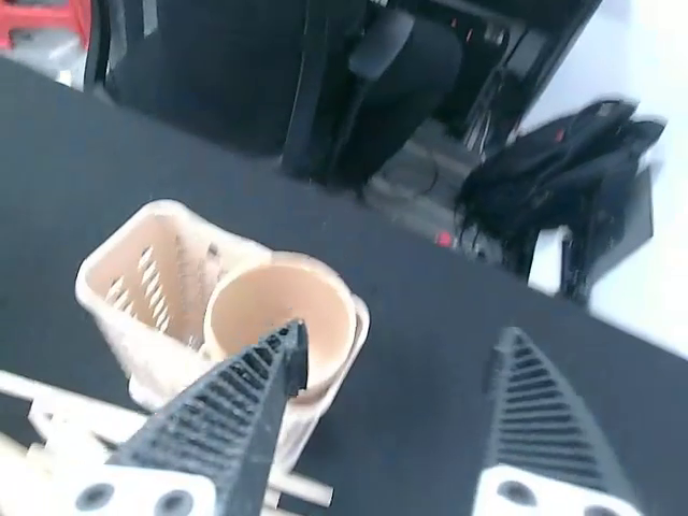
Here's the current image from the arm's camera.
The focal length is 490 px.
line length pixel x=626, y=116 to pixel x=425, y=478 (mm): 978
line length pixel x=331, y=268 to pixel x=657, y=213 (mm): 821
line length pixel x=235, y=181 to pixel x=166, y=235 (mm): 198
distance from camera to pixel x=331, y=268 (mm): 461
